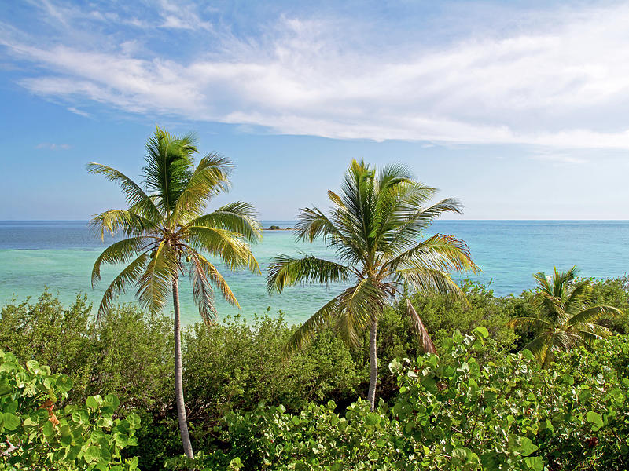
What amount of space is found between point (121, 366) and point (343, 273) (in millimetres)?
6679

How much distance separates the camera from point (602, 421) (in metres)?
3.72

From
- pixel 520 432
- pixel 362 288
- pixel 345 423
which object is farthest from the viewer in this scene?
pixel 362 288

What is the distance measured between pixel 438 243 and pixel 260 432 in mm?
5707

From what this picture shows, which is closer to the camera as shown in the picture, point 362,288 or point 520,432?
point 520,432

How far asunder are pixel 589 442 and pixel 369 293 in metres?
5.70

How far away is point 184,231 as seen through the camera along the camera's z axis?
32.3 feet

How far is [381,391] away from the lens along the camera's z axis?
15.2 m

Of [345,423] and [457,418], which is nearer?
[457,418]

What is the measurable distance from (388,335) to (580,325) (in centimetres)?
723

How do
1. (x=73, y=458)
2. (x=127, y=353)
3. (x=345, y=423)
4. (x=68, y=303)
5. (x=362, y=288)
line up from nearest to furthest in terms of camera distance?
(x=73, y=458)
(x=345, y=423)
(x=362, y=288)
(x=127, y=353)
(x=68, y=303)

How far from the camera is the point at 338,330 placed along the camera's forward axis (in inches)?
360

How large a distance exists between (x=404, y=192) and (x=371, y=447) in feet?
23.5

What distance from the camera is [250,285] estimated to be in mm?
38886

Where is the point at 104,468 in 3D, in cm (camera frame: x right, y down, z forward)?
(-163, 181, 327)

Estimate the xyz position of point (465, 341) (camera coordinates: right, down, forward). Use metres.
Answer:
(1.35, 0.96, 3.78)

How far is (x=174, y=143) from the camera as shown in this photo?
9.66m

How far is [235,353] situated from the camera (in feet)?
42.2

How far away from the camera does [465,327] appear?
16019 mm

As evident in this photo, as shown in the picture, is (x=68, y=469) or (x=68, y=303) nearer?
(x=68, y=469)

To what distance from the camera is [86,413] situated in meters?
3.40

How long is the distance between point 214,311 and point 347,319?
11.0 feet

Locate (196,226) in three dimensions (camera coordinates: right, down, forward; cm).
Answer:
(-271, -21, 965)
